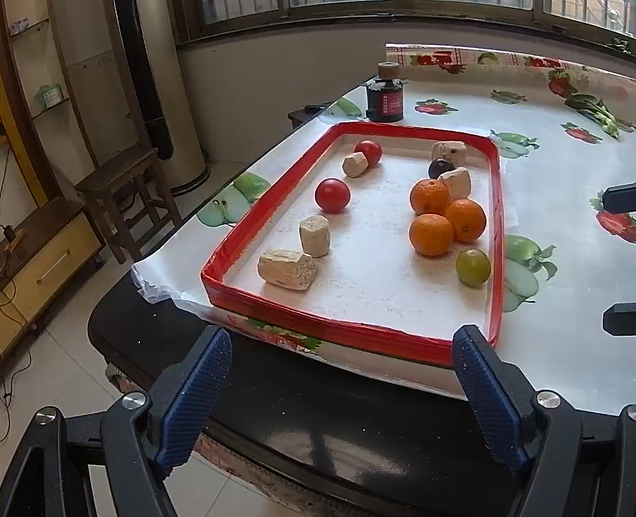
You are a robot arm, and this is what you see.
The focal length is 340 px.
The camera is separated from pixel [161, 159] by 1.85m.
The vector from pixel [539, 214] to pixel [424, 9] has a length of 1.46m.
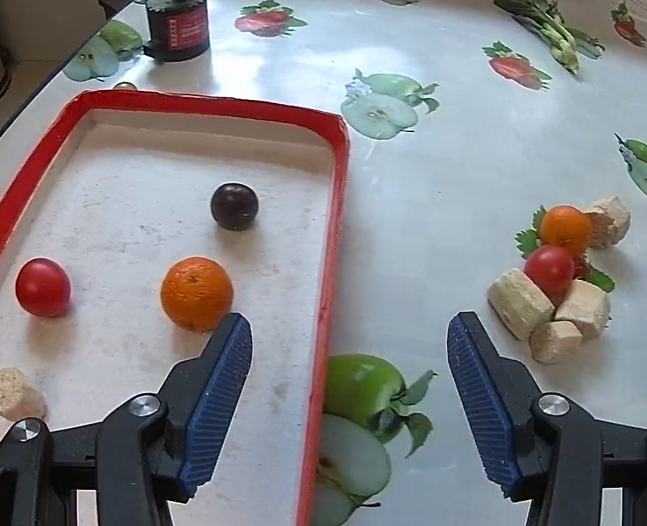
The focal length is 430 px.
The camera is separated from pixel [576, 191] by 0.29m.
The vector from pixel [576, 191] to pixel [87, 149] has a length of 0.38m.
